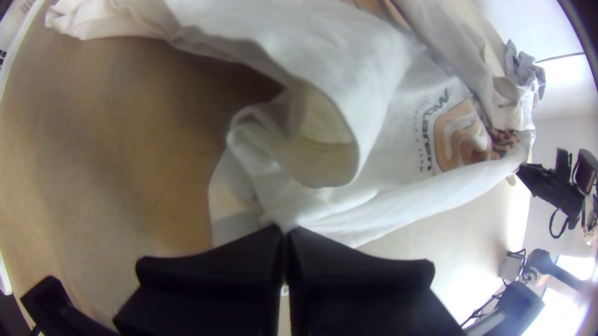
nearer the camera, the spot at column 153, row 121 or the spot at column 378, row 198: The spot at column 153, row 121
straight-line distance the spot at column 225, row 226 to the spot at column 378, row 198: 101 mm
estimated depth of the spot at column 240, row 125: 118 mm
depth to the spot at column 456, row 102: 134 mm
